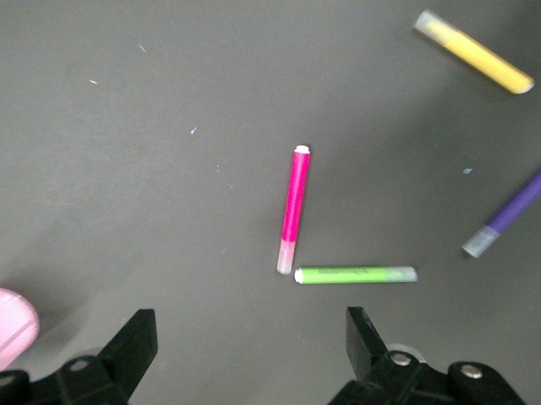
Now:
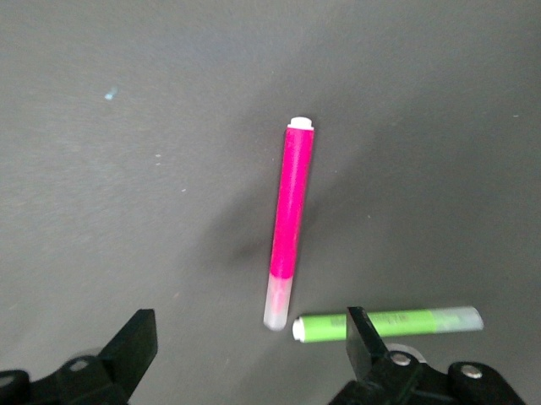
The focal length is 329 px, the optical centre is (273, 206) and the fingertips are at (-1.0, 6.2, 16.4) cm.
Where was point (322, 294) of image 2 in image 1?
[314, 253]
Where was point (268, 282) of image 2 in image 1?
[280, 243]
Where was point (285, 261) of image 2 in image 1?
[291, 231]
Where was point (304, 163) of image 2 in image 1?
[304, 173]
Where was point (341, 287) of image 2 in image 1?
[326, 249]
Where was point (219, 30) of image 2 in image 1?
[256, 95]
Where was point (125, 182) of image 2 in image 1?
[197, 181]
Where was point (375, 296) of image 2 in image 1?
[347, 255]
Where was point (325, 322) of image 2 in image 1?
[315, 272]
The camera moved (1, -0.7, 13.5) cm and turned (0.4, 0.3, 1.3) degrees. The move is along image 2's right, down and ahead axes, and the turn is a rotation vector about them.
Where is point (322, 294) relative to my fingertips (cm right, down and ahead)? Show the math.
Match in image 1: (314, 253)
Lens distortion: small
Without the rotation = (314, 253) rotated by (-0.4, -0.3, -1.3) degrees = (313, 254)
Parallax in y = 254 - 294 = -40 px
Pixels from centre = 254 - 206 = 48 px
Depth = (focal length * move down - pixels from centre * move ahead) / parallax = (329 * (-0.7) - 48 * 13.5) / (-40) = (-230.3 - 648) / (-40) = -878.3 / (-40) = 22.0 cm
Right of the camera = (x - centre x) * depth / focal length = (322 - 273) * 22.0 / 329 = 3.3 cm
Down from the camera = (y - centre y) * depth / focal length = (294 - 206) * 22.0 / 329 = 5.9 cm
From the fingertips = (right, down, depth) - fingertips = (3.3, 5.9, 22.0) - (-1.0, 6.2, 16.4) = (4.3, -0.3, 5.6) cm
Between the fingers? no
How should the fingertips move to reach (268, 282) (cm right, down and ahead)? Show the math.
Match in image 1: (280, 243)
Lens distortion: small
Without the rotation = (280, 243) rotated by (-0.4, -0.3, -1.3) degrees = (279, 245)
Parallax in y = 245 - 282 = -37 px
Pixels from centre = 245 - 206 = 39 px
Depth = (focal length * move down - pixels from centre * move ahead) / parallax = (329 * (-0.7) - 39 * 13.5) / (-37) = (-230.3 - 526.5) / (-37) = -756.8 / (-37) = 20.5 cm
Right of the camera = (x - centre x) * depth / focal length = (268 - 273) * 20.5 / 329 = -0.3 cm
Down from the camera = (y - centre y) * depth / focal length = (282 - 206) * 20.5 / 329 = 4.7 cm
From the fingertips = (right, down, depth) - fingertips = (-0.3, 4.7, 20.5) - (-1.0, 6.2, 16.4) = (0.7, -1.5, 4.1) cm
Between the fingers? no
